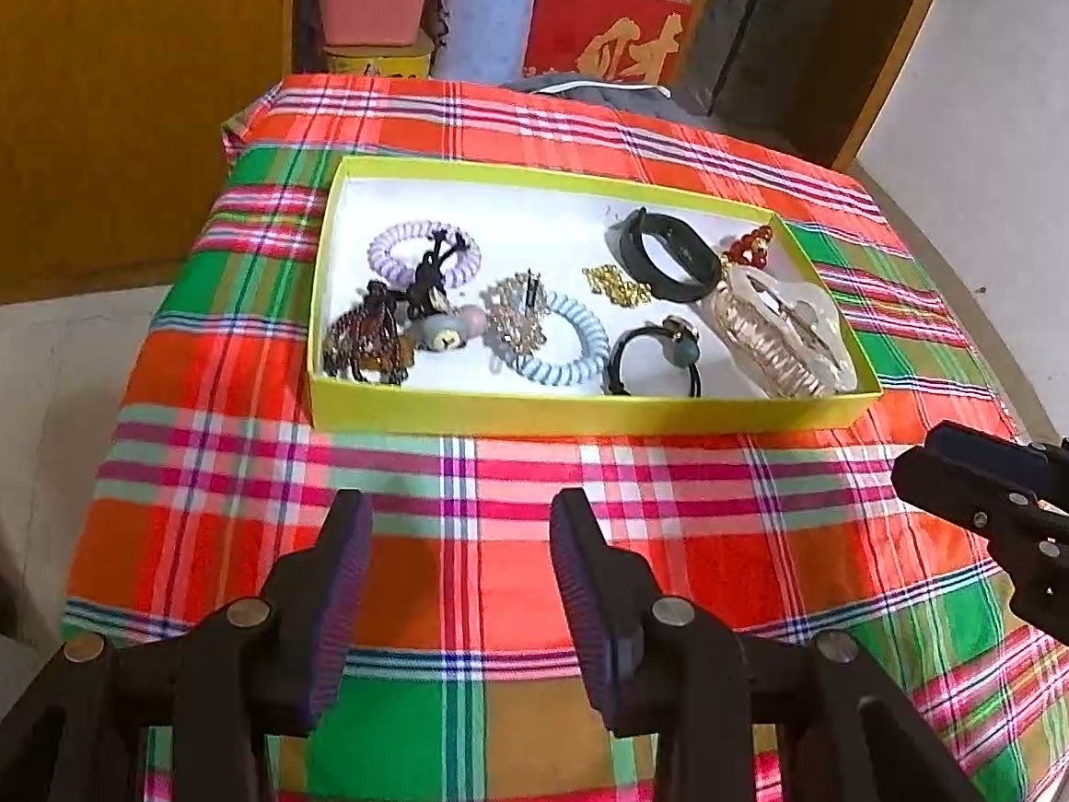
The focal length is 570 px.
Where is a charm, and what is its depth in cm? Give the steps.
Pixel: (607, 279)
Endpoints: (585, 268), (647, 301)
Size in pixels = √((647 - 585)² + (301 - 268)²) = 70 px
Real size ≈ 3.8 cm
Depth = focal length · real size / size in pixels = 570 · 3.8 / 70 = 30.9 cm
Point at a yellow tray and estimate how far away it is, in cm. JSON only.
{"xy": [345, 403], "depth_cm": 20.0}
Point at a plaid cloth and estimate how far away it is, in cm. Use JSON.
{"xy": [463, 773], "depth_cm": 14.4}
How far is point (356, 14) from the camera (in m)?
0.813
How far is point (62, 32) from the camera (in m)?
0.485
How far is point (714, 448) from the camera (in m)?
0.240
